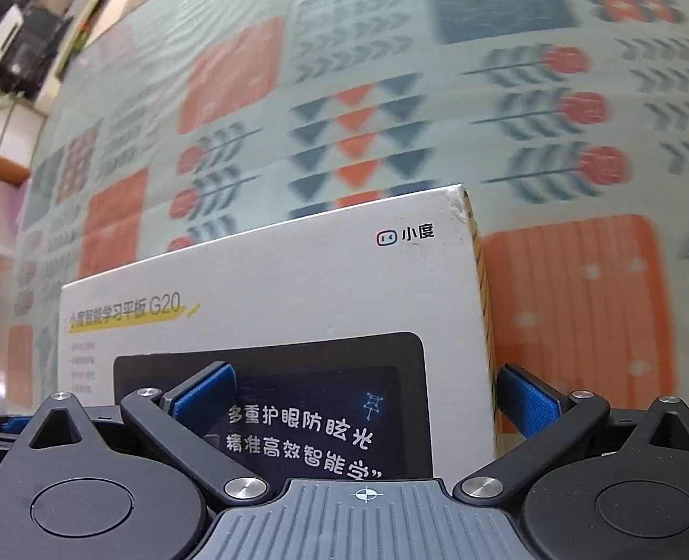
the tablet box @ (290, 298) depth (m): 0.13
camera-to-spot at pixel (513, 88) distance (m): 0.20
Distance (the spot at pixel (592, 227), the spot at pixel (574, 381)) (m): 0.08
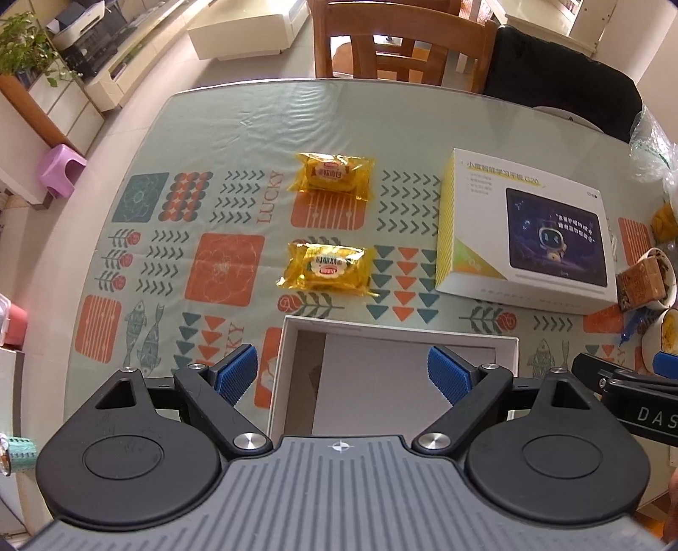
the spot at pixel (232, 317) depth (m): 0.38
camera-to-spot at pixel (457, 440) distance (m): 0.06
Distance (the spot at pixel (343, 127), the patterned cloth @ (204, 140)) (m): 0.25
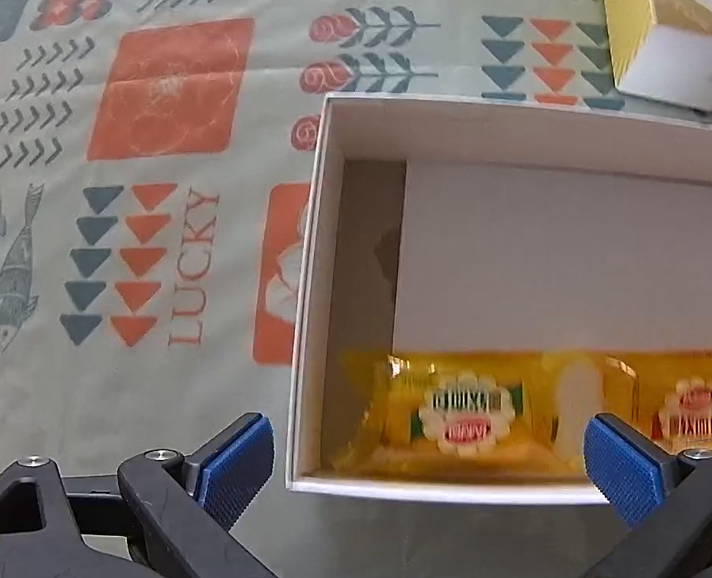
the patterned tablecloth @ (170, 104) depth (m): 0.35
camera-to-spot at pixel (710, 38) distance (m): 0.25
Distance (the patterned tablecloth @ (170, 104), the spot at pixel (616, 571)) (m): 0.35
